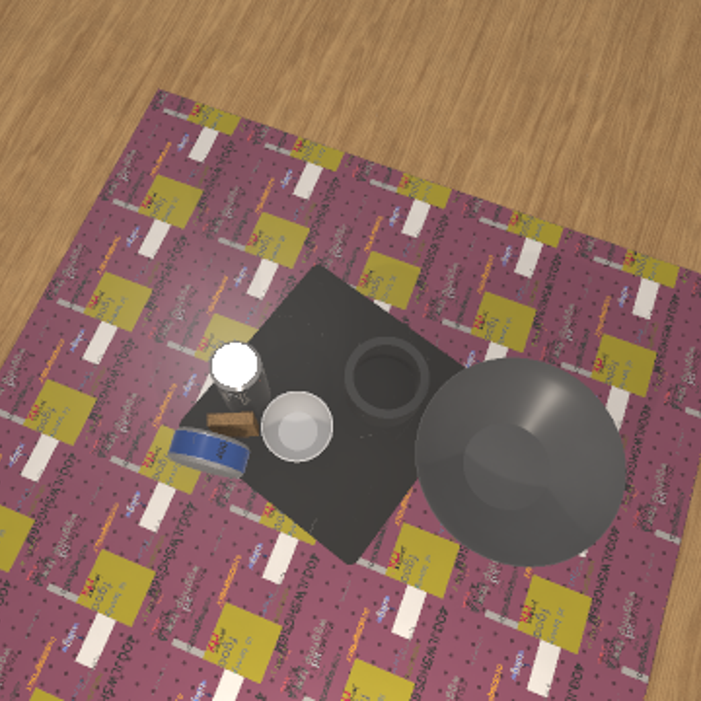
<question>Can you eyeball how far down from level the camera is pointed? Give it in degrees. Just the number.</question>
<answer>72</answer>
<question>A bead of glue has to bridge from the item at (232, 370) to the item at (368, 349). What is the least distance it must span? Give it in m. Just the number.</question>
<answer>0.09</answer>
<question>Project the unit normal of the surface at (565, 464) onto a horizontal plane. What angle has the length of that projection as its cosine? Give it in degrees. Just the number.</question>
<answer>51</answer>
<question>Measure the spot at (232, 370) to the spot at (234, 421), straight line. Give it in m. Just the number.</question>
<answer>0.07</answer>
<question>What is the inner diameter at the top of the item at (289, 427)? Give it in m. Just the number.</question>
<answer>0.08</answer>
